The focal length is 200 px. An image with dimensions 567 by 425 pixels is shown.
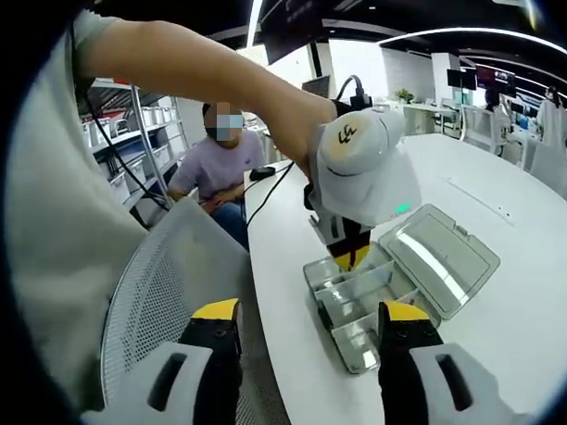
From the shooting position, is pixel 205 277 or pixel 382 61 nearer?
pixel 205 277

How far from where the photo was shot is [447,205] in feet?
1.137

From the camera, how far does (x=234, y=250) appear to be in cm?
36.8

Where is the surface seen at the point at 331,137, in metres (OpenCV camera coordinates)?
(0.025, -0.041, 0.098)

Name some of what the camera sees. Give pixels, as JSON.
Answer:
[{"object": "mesh chair", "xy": [163, 278]}]

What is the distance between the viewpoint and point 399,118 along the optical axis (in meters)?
0.084

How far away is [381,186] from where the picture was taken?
0.327ft

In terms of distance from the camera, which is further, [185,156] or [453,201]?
[185,156]

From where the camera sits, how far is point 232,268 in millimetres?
332

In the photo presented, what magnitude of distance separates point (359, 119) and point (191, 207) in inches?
11.80

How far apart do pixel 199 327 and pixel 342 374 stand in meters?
0.188

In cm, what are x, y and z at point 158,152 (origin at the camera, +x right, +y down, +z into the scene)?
(-163.5, -77.7, 208.2)

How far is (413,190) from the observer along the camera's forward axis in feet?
0.347

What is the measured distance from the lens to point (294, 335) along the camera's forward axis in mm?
222

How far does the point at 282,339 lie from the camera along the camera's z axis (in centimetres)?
22.0

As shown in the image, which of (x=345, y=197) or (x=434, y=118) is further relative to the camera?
(x=434, y=118)

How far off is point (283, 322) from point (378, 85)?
4.958 meters

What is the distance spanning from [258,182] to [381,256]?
0.513m
